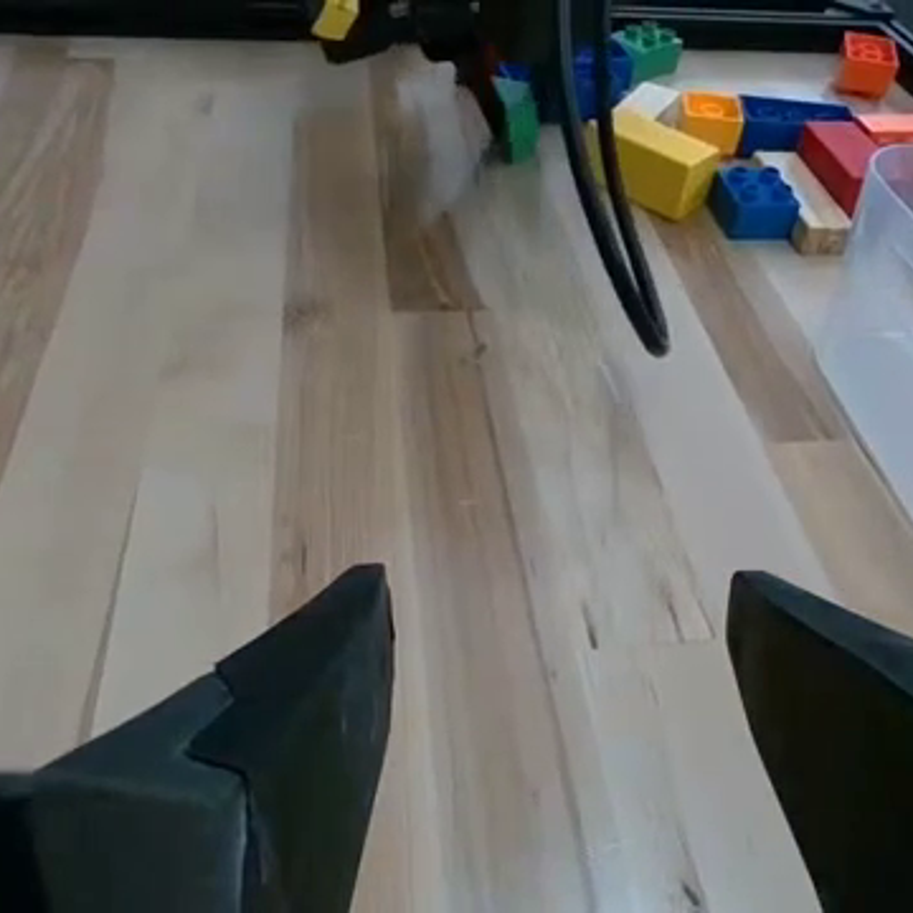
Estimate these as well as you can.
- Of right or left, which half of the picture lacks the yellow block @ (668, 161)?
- left
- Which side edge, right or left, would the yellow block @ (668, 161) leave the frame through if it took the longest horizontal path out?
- left
